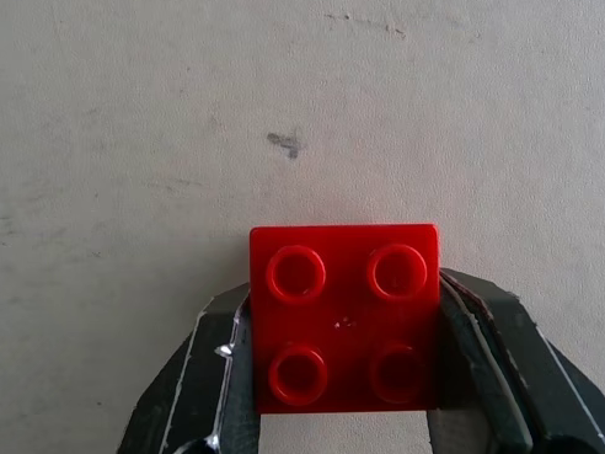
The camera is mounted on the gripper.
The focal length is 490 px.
Query: Measure how far the surface at column 589, row 266 and the red cube near column 344, row 318 are from each other.
Options: 9.9 centimeters | 6.2 centimeters | 3.9 centimeters
Result: 6.2 centimeters
Query: how far away is the surface at column 590, row 105 from the surface at column 255, row 325
Options: 5.2 centimeters | 15.6 centimeters | 9.0 centimeters | 27.0 centimeters
Result: 9.0 centimeters
Query: Relative to the camera, is the surface at column 1, row 102 farther off than the surface at column 304, row 239?
Options: No | Yes
Result: Yes
Query: Range to the surface at column 589, row 266?
Options: 19.2 centimeters | 10.5 centimeters
Result: 10.5 centimeters
Query: What distance is there between the surface at column 260, row 124 and the surface at column 497, row 191?
Options: 9.6 centimeters | 5.5 centimeters
Result: 5.5 centimeters
